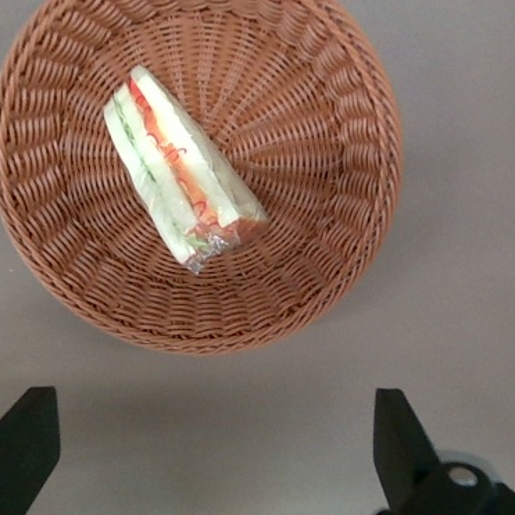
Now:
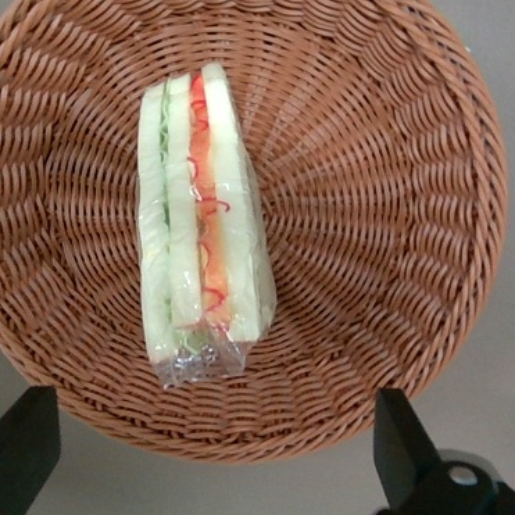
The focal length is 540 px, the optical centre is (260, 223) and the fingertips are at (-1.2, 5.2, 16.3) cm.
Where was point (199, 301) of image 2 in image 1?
[192, 212]
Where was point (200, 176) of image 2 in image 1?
[160, 141]
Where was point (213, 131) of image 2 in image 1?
[154, 109]
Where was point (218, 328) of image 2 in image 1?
[210, 222]
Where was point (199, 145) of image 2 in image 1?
[149, 122]
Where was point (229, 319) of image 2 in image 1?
[215, 213]
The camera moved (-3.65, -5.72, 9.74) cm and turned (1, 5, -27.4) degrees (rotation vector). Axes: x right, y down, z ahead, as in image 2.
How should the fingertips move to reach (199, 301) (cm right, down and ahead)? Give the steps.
In image 1: (192, 212)
Lens distortion: small
Corrected for the turn = (192, 212) rotated by (-1, -5, 27.4) degrees = (156, 179)
Parallax in y = 179 - 301 = -122 px
Pixels from centre = 179 - 223 = -44 px
Depth = (focal length × move down - pixels from centre × move ahead) / parallax = (540 × (-5.72) - (-44) × 9.74) / (-122) = (-3088.8 - (-428.56)) / (-122) = -2660.24 / (-122) = 21.8 cm
Right of the camera = (x - centre x) × depth / focal length = (199 - 260) × 21.8 / 540 = -2.5 cm
Down from the camera = (y - centre y) × depth / focal length = (301 - 223) × 21.8 / 540 = 3.1 cm
From the fingertips = (right, down, depth) - fingertips = (-2.5, 3.1, 21.8) - (-1.2, 5.2, 16.3) = (-1.3, -2.1, 5.5) cm
Between the fingers? no
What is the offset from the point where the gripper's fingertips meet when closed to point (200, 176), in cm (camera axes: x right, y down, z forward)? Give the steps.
In image 1: (160, 141)
Lens distortion: small
Corrected for the turn = (160, 141) rotated by (-1, -5, 27.4) degrees = (160, 101)
Parallax in y = 101 - 176 = -75 px
Pixels from centre = 101 - 223 = -122 px
Depth = (focal length × move down - pixels from centre × move ahead) / parallax = (540 × (-5.72) - (-122) × 9.74) / (-75) = (-3088.8 - (-1188.28)) / (-75) = -1900.52 / (-75) = 25.3 cm
Right of the camera = (x - centre x) × depth / focal length = (200 - 260) × 25.3 / 540 = -2.8 cm
Down from the camera = (y - centre y) × depth / focal length = (176 - 223) × 25.3 / 540 = -2.2 cm
From the fingertips = (right, down, depth) - fingertips = (-2.8, -2.2, 25.3) - (-1.2, 5.2, 16.3) = (-1.6, -7.4, 9.0) cm
Between the fingers? no
